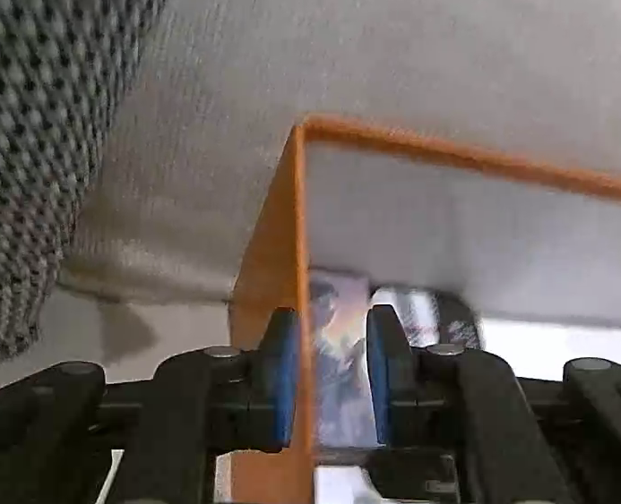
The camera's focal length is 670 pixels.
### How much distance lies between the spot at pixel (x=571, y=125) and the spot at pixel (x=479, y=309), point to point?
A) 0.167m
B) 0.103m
B

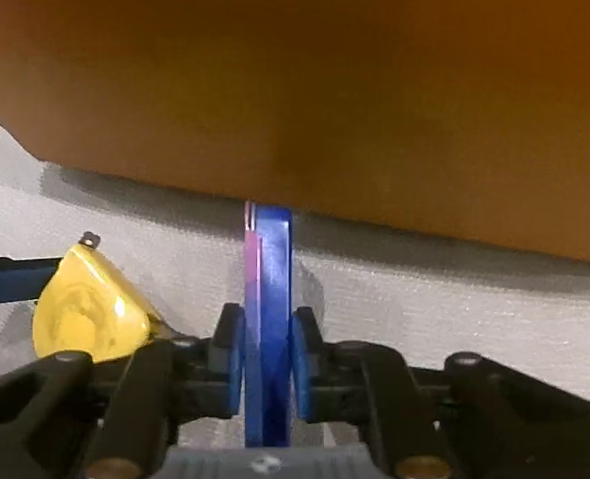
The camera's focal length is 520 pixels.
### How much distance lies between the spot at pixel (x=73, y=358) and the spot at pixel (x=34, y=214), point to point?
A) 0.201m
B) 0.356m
A

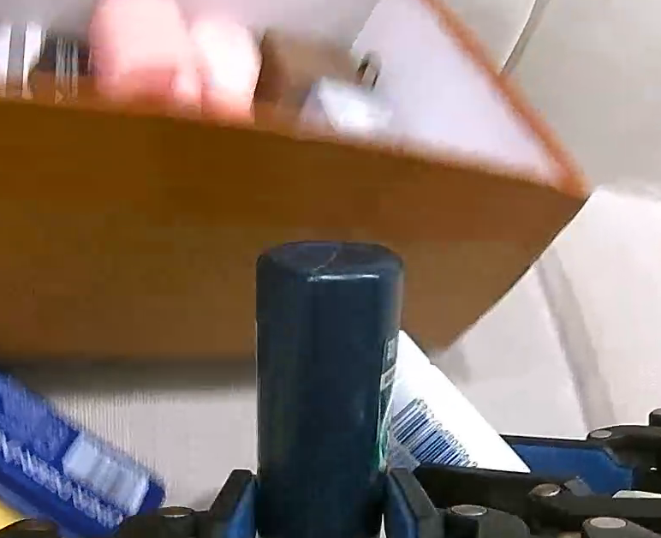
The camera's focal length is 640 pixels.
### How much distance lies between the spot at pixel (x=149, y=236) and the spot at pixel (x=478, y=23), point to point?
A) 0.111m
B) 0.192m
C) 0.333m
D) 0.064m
C

